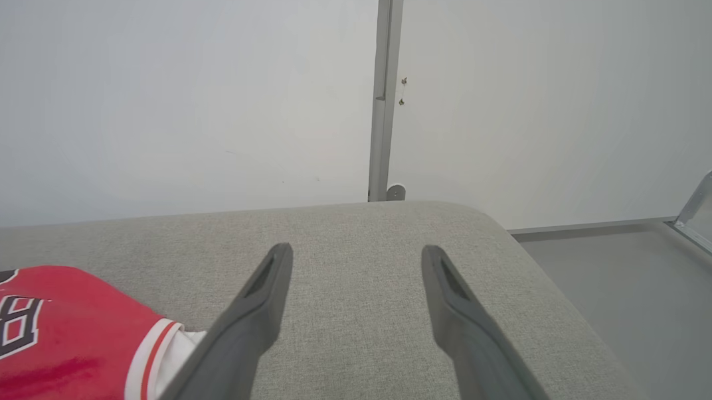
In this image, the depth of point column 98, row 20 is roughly 418 mm.
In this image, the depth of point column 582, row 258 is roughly 935 mm.
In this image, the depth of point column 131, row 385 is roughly 197 mm.
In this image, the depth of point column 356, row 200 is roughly 651 mm.
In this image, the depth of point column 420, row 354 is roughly 268 mm.
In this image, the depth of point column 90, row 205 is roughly 550 mm.
